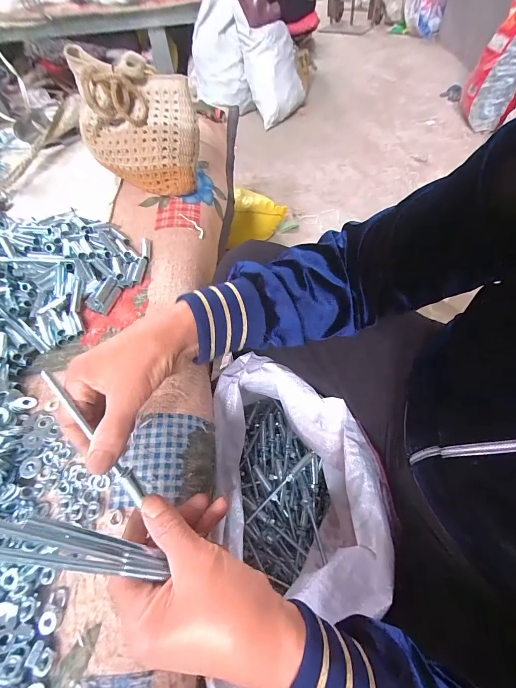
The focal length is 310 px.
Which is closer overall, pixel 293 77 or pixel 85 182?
pixel 85 182

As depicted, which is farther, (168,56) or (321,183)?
(168,56)

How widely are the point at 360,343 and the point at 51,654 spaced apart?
15.97 inches

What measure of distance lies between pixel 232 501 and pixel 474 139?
6.893 feet

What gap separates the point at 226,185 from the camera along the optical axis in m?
0.641

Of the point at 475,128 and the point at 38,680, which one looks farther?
the point at 475,128

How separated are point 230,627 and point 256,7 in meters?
2.409

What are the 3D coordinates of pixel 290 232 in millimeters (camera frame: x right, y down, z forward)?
(136, -467, 1302)

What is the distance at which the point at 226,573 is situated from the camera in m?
0.187

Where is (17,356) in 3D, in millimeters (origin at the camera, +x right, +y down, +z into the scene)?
(-282, 15, 364)

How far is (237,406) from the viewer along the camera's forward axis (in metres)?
0.432

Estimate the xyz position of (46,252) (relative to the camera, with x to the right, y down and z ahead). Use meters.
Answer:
(-0.298, -0.129, 0.437)

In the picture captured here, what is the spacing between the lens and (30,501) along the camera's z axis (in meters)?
0.287

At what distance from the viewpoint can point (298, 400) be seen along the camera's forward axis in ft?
1.426

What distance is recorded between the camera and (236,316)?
0.948 feet

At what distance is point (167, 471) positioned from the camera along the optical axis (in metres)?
0.290

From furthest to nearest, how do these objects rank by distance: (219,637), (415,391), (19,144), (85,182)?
(19,144) > (85,182) > (415,391) > (219,637)

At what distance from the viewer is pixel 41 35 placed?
65.24 inches

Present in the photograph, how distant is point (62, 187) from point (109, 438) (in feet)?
1.907

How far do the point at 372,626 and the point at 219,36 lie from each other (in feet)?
7.724

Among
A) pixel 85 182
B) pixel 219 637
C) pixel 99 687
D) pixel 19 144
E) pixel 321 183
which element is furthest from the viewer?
pixel 321 183

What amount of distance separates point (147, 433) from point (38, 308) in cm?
24.7

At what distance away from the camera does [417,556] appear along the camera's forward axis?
345 mm
